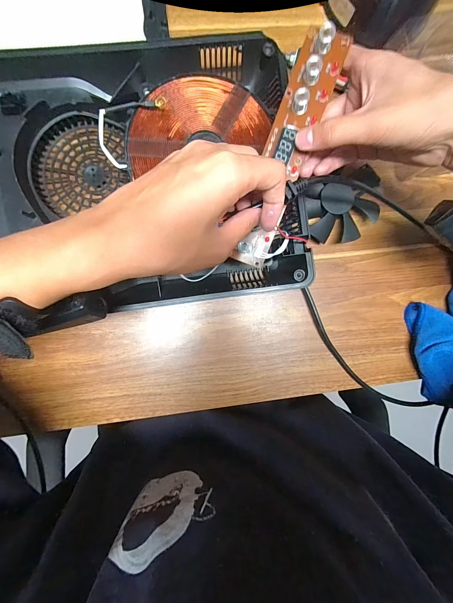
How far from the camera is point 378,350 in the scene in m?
0.348

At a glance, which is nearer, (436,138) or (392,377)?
(436,138)

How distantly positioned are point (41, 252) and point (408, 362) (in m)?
0.409

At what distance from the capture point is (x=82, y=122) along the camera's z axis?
0.305 metres

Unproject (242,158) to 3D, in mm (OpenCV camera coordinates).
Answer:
(10, -87, 163)

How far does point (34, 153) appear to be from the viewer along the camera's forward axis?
29.7 centimetres

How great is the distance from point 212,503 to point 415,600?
138 millimetres

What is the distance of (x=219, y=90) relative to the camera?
27.6cm

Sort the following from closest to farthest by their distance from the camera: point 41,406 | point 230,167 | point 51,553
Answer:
point 230,167, point 51,553, point 41,406

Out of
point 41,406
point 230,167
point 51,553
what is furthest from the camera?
point 41,406

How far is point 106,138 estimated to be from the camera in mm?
308

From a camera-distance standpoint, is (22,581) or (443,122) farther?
(443,122)

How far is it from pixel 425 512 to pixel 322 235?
269mm

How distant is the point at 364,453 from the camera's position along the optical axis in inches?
9.65

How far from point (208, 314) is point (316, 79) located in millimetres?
256

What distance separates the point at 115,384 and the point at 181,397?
0.081 m

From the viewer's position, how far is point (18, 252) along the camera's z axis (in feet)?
0.488

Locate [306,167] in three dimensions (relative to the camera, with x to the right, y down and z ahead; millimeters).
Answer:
(75, -125, 250)

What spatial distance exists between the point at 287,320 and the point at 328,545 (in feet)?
0.693

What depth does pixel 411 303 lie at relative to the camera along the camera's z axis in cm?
34.7

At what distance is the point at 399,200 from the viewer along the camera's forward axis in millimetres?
355

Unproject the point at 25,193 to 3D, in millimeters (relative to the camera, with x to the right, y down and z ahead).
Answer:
(-205, -110, 273)

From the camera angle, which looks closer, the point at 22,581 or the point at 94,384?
the point at 22,581
